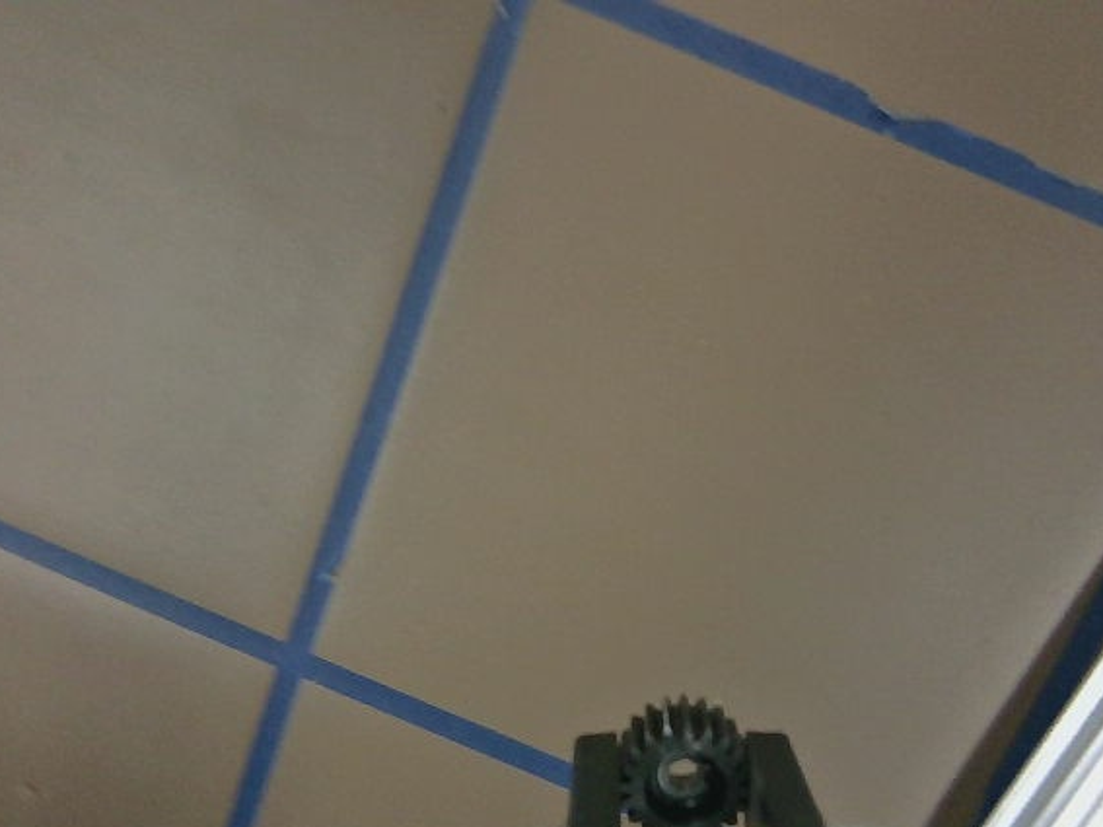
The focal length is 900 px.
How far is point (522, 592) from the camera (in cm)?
31.0
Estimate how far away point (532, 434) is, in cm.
29.7
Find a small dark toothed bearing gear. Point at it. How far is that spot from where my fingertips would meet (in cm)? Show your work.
Where the fingertips would meet: pixel (681, 792), depth ≈ 16.0 cm
Small dark toothed bearing gear: pixel (681, 754), depth ≈ 14.4 cm
Ahead = object depth - fingertip depth = 14.4 - 16.0 = -1.6 cm
Right of the fingertips ≈ -0.1 cm
Down from the fingertips ≈ -1.2 cm
Distance = √(ahead² + right² + down²) = √((-1.6)² + (-0.1)² + (-1.2)²) = 2.0 cm
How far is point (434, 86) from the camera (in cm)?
27.7
